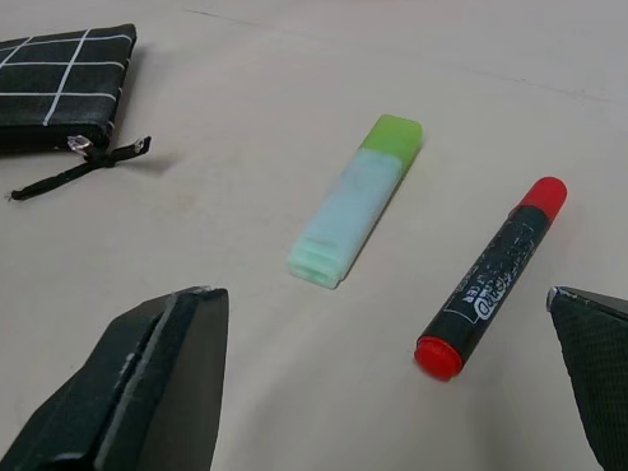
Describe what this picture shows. A green and pale blue highlighter, a black marker with red ends and a black pouch with white lines lie on a pale surface, with dark gripper fingers at the lower edges.
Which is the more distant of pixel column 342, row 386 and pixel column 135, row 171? pixel column 135, row 171
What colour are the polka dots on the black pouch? The black pouch has no polka dots; it has a pattern of white grid lines.
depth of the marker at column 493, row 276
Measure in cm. 18.6cm, roughly.
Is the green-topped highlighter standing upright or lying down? Lying down
